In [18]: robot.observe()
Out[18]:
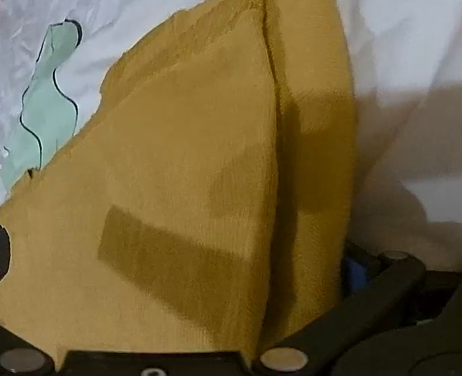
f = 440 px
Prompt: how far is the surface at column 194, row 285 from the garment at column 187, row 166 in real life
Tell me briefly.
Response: About 1.8 in, straight-line.

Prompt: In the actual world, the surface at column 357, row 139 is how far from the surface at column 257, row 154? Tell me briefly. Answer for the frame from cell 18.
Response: Best guess: 1.2 in.

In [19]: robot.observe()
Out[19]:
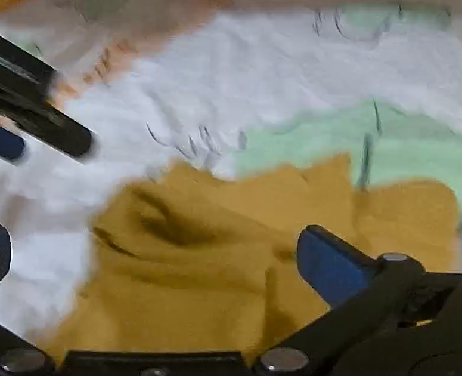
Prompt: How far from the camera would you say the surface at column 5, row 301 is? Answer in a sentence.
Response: Its depth is about 9.4 in.

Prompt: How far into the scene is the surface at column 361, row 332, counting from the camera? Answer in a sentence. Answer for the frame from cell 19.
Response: It's roughly 2.8 in from the lens.

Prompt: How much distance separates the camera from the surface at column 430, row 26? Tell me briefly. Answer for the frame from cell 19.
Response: Approximately 24.3 in.

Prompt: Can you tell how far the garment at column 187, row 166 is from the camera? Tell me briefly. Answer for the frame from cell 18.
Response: 6.6 in.

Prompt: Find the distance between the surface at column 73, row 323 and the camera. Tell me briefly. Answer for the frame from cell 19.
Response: Estimated at 8.7 in.

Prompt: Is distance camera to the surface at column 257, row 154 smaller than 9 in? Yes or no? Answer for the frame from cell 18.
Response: yes

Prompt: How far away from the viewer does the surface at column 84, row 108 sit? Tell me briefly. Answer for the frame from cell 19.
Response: About 20.3 in from the camera.

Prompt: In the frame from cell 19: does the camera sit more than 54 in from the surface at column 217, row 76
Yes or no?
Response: no

